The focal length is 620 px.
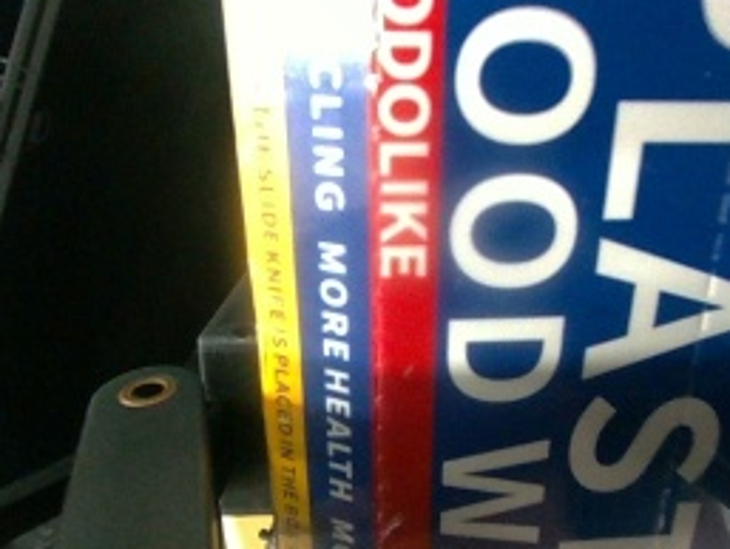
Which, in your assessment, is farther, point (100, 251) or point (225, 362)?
point (100, 251)

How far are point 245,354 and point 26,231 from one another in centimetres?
95.0

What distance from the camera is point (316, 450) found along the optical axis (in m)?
0.07

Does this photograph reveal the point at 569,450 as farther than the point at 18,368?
No

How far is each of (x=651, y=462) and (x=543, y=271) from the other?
2.8cm

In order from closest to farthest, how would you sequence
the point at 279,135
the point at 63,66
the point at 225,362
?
the point at 279,135 < the point at 225,362 < the point at 63,66

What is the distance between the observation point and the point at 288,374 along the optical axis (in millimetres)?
67

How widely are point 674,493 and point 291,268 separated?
0.05 metres

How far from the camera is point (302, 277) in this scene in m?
0.06

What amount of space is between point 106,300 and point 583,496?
100.7 cm

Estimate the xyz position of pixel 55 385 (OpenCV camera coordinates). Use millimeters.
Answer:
(-468, 168, 988)

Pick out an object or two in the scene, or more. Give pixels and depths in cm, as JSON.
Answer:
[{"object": "long red-and-blue cardboard plastic-wrap box", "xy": [612, 240], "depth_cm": 5.7}]

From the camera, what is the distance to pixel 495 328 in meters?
0.06

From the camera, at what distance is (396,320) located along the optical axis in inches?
2.45

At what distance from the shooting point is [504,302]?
0.199 ft

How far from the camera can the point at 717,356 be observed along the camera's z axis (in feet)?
0.20

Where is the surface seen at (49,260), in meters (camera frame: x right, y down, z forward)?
(-0.453, -0.022, 0.933)

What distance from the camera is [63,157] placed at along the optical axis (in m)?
0.90
